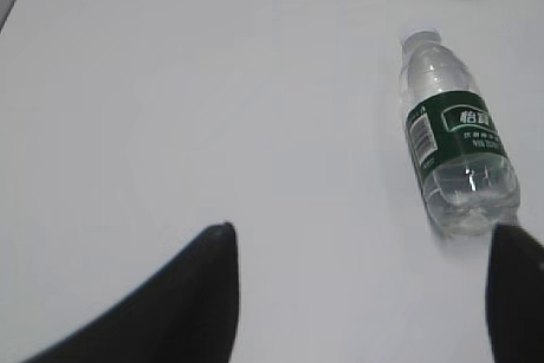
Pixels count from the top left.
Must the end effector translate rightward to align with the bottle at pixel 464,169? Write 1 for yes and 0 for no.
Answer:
1
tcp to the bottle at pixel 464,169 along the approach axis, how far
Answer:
225 millimeters
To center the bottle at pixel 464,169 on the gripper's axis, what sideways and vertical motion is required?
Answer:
right 68 millimeters; down 88 millimeters
